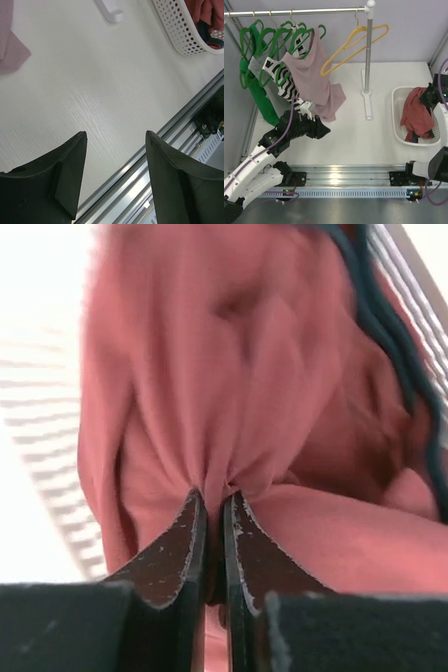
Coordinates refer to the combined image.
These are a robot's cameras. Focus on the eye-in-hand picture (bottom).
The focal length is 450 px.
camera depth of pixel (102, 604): 3.3 centimetres
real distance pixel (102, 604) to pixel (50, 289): 34.8 centimetres
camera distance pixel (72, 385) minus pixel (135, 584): 26.6 centimetres
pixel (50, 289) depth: 33.2 centimetres
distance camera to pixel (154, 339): 15.0 centimetres
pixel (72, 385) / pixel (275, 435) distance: 23.8 centimetres
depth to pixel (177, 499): 14.5 centimetres
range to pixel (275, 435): 14.9 centimetres
